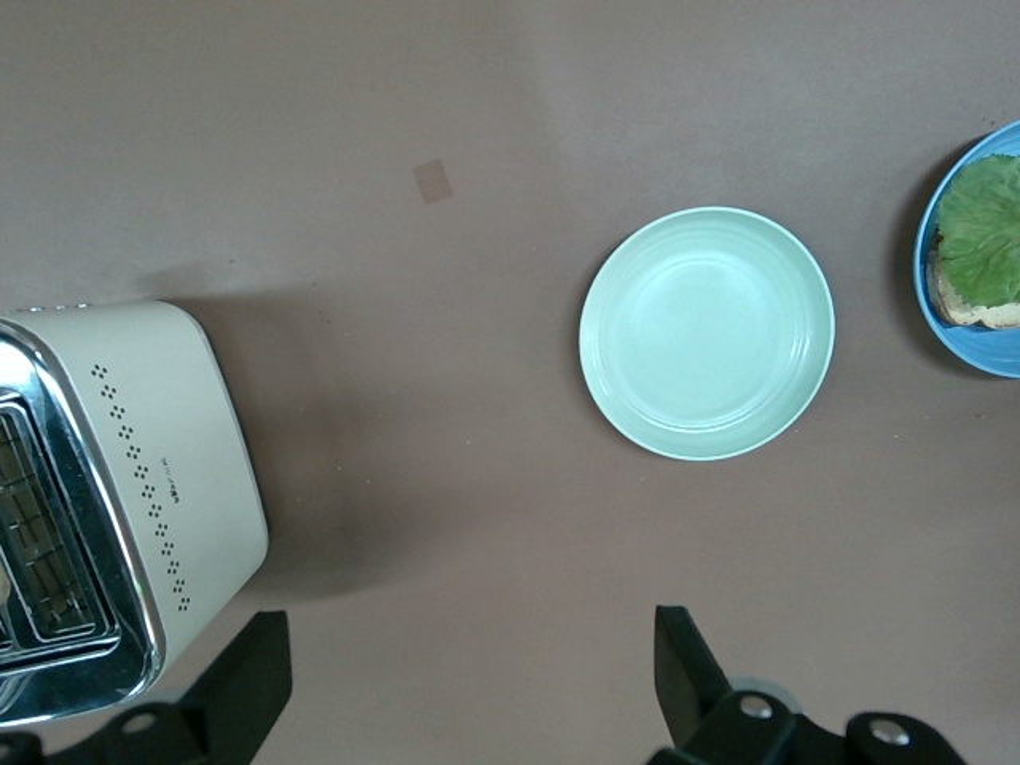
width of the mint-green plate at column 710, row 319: 7.9 inches.
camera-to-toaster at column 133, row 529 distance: 14.5 inches.
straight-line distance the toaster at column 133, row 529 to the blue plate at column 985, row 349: 24.8 inches.
